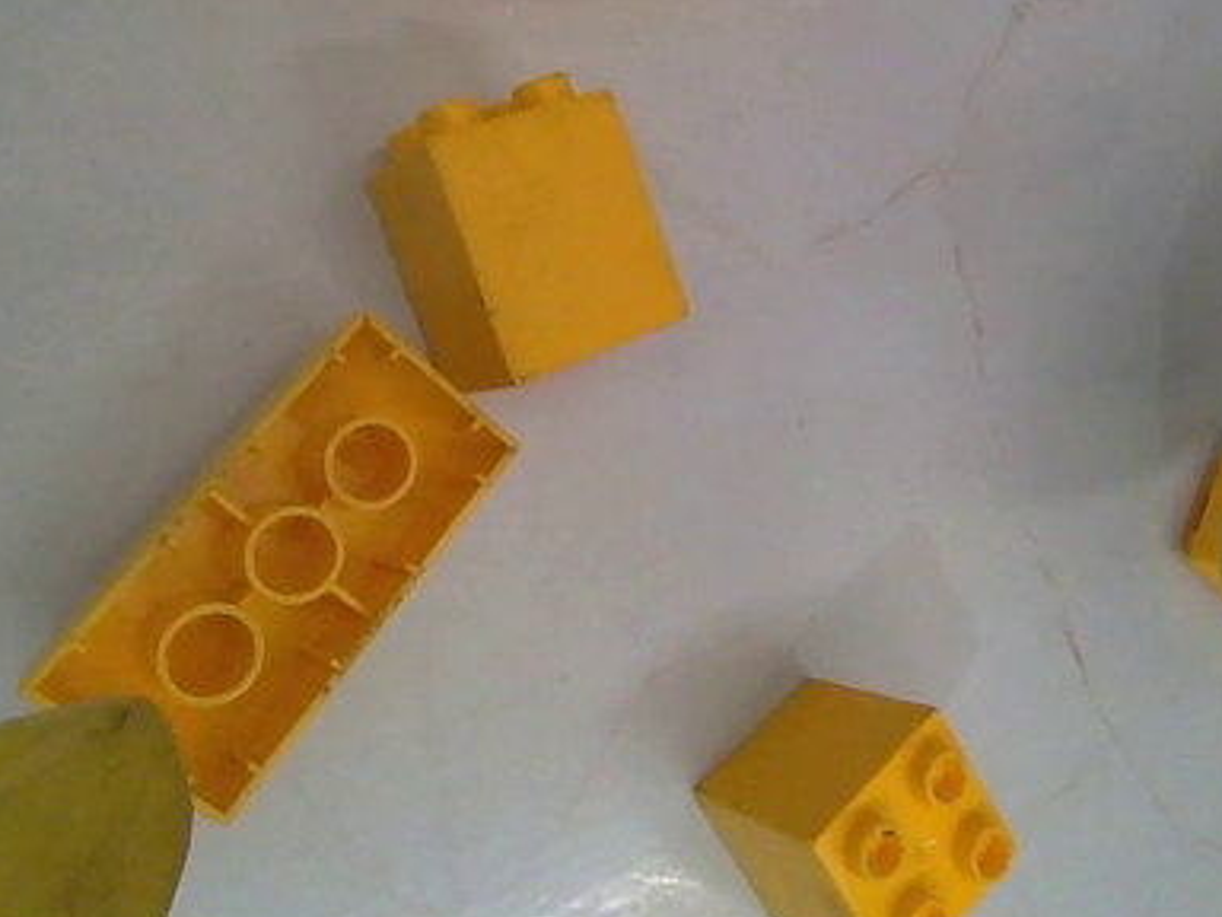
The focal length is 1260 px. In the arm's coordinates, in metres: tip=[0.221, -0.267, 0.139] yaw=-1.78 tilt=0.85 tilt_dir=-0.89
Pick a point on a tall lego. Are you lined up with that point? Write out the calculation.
Tall lego: pixel (857, 819)
Where the gripper would land if lowered vertically: (387, 649)
Error right in the image ≈ 0.072 m
Error up in the image ≈ -0.029 m
Image right, in the arm's axes = (cos(yaw), sin(yaw)) = (cos(-1.78), sin(-1.78)) = (-0.208, -0.978)
Image up, in the arm's axes = (-sin(yaw), cos(yaw)) = (0.978, -0.208)
Move = error right · image right + error up · image up = 0.072 · (-0.208, -0.978) + (-0.029) · (0.978, -0.208) = (-0.043, -0.064) m
Target = tip + move = (0.221, -0.267) + (-0.043, -0.064) = (0.178, -0.331) m
Length of the move = √((-0.043)² + (-0.064)²) = 0.077 m
Lined up (within 0.02 m)? 0.077 ≥ 0.02, so no
